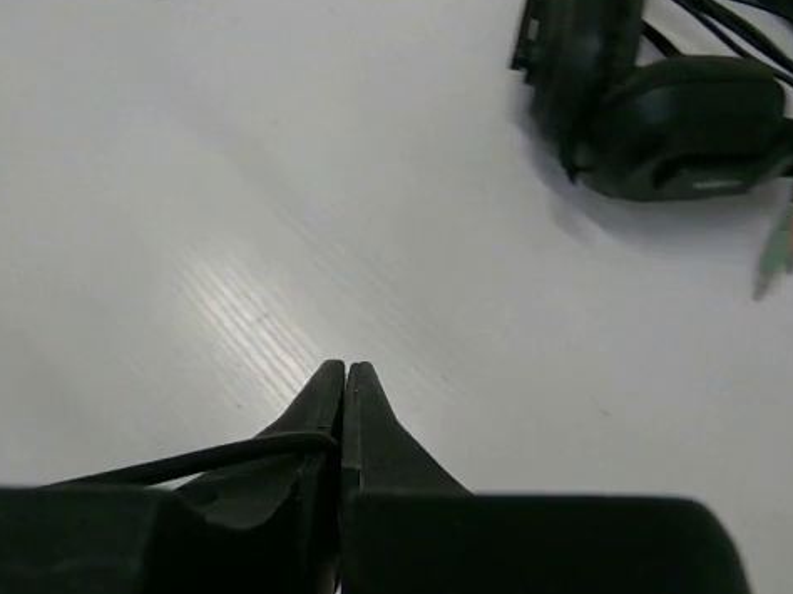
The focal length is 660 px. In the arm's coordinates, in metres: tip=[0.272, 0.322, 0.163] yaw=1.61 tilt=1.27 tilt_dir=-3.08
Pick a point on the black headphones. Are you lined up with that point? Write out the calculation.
Black headphones: pixel (683, 126)
Going straight down, the gripper lands at: (377, 469)
Offset right in the image ≈ 0.127 m
Offset up in the image ≈ 0.128 m
Image right, in the arm's axes = (cos(yaw), sin(yaw)) = (cos(1.61), sin(1.61)) = (-0.039, 0.999)
Image up, in the arm's axes = (-sin(yaw), cos(yaw)) = (-0.999, -0.039)
Move = offset right × image right + offset up × image up = 0.127 × (-0.039, 0.999) + 0.128 × (-0.999, -0.039) = (-0.133, 0.122) m
Target = tip + move = (0.272, 0.322) + (-0.133, 0.122) = (0.139, 0.444) m
Distance to move = √((-0.133)² + 0.122²) = 0.180 m
Lined up (within 0.02 m)? 0.180 ≥ 0.02, so no
